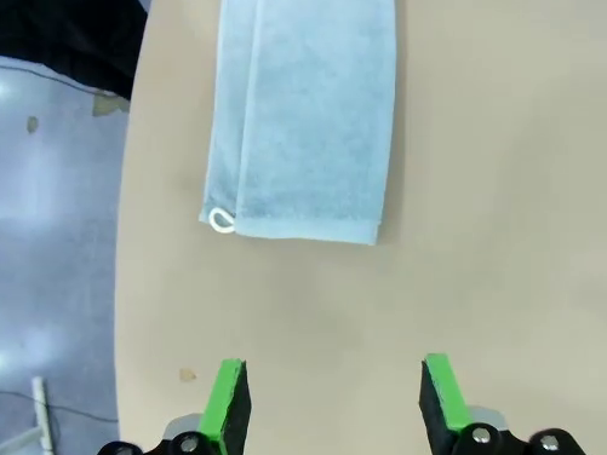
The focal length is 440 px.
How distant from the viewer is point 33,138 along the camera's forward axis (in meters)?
1.657

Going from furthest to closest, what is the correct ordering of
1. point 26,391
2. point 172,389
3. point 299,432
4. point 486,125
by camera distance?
point 26,391 → point 172,389 → point 299,432 → point 486,125

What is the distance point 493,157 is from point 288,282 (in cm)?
22.7

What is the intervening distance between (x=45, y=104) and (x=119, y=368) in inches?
64.42

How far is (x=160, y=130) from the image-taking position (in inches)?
18.37

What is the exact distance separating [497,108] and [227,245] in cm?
29.6

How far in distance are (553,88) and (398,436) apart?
373 millimetres

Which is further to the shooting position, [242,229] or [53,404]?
[53,404]

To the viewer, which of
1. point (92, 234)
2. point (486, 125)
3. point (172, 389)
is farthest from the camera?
point (92, 234)

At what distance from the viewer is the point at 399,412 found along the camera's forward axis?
392mm

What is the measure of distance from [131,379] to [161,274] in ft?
0.452

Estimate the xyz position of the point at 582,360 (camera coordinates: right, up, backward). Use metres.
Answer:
(0.265, -0.123, -0.346)

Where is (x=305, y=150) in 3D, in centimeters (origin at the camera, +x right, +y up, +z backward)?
(0.2, 7.4, -41.8)

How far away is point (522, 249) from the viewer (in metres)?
0.367

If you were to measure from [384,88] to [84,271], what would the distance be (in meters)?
1.521

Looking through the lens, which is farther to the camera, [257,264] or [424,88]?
[257,264]

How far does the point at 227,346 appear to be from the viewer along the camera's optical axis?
440 mm

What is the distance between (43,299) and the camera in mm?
1633

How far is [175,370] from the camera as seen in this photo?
45.7 centimetres

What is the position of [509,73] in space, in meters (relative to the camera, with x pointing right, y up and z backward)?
(0.193, 0.151, -0.371)

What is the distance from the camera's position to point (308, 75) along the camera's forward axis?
420 millimetres

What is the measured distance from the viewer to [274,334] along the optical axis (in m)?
0.426

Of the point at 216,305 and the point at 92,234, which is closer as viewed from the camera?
the point at 216,305
